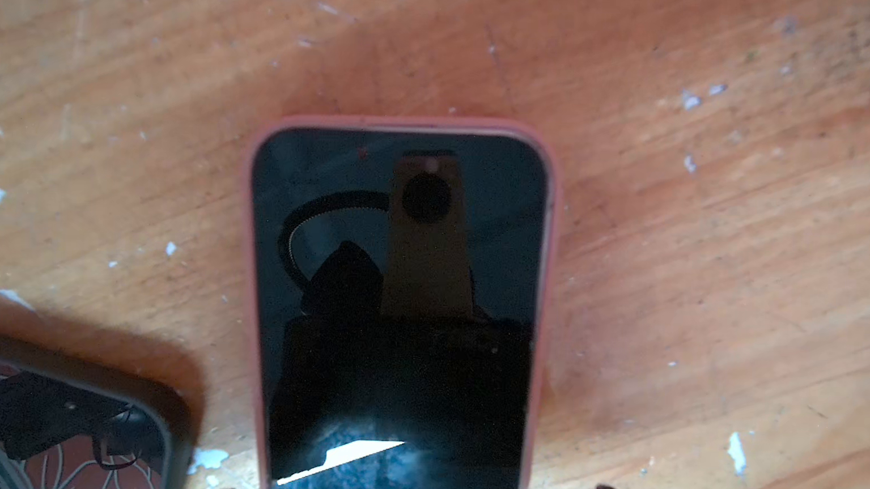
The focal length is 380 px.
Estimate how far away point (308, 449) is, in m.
0.10
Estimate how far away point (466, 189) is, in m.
0.09
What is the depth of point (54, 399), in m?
0.10
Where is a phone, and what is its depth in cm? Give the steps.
Pixel: (397, 314)
Opposite edges: (260, 379), (538, 379)
Apparent size = 538 - 260 = 278 px
True size ≈ 7.4 cm
Distance from the camera = focal length · true size / apparent size = 380 · 7.4 / 278 = 10.1 cm
